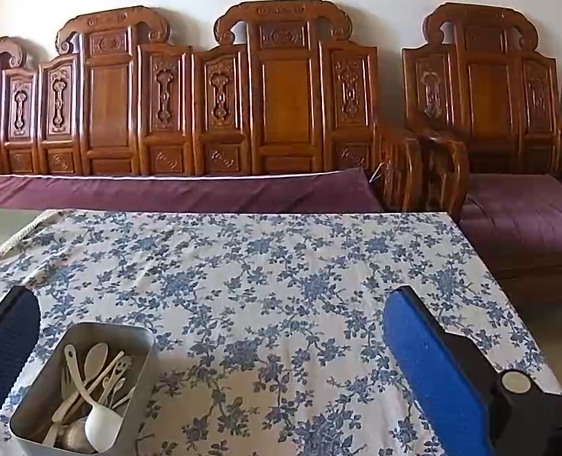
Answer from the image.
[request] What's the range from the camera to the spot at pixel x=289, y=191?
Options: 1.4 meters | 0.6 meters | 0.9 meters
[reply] 1.4 meters
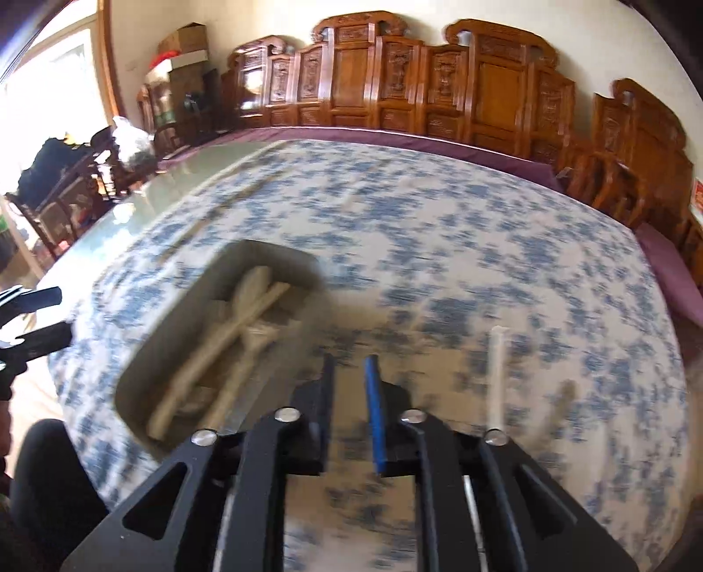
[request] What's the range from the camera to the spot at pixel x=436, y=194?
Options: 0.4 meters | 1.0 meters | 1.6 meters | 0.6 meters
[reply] 0.4 meters
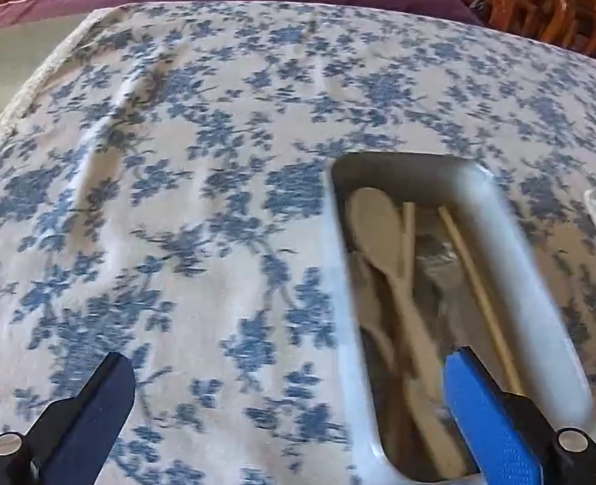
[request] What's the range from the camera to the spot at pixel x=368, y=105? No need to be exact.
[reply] 0.4 meters.
